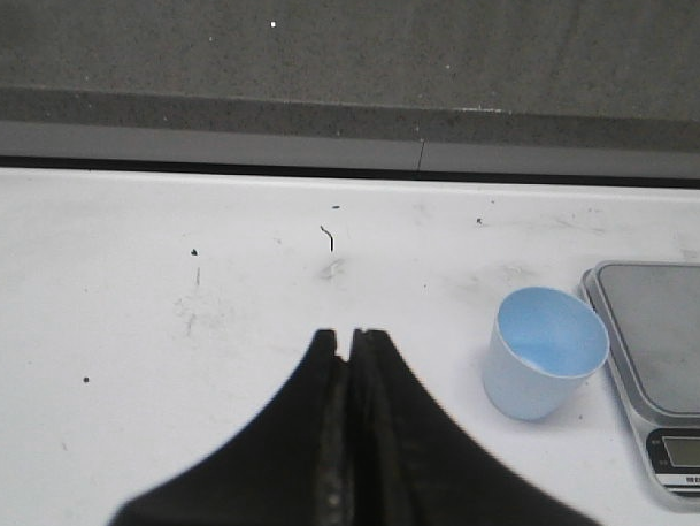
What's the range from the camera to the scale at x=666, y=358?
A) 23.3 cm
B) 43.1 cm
B
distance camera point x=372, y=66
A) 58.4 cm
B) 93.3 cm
A
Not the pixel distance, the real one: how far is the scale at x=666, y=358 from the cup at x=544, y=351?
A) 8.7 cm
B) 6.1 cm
A
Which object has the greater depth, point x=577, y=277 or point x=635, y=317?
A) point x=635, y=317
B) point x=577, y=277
B
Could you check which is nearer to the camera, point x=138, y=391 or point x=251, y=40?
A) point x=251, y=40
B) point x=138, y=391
B
